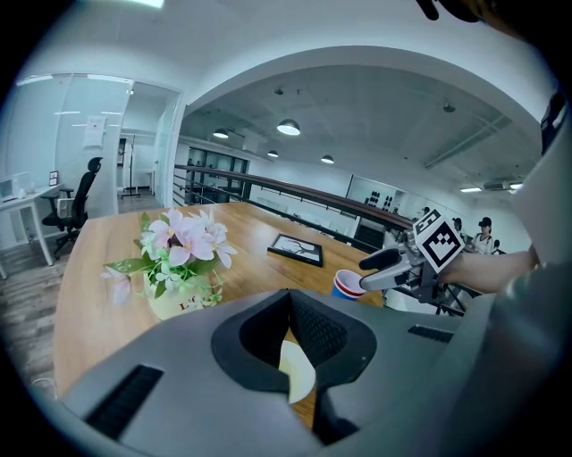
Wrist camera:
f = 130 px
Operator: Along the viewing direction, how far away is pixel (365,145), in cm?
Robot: Roughly 392.8 centimetres.
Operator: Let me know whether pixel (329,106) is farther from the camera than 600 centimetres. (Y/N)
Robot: N.
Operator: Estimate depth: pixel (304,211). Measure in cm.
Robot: Roughly 592.9 centimetres.
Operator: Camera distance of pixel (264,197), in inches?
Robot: Roughly 256.9 inches.
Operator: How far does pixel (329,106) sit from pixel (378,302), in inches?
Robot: Roughly 166.1 inches.
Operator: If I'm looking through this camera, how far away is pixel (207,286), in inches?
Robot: Roughly 9.1 inches.
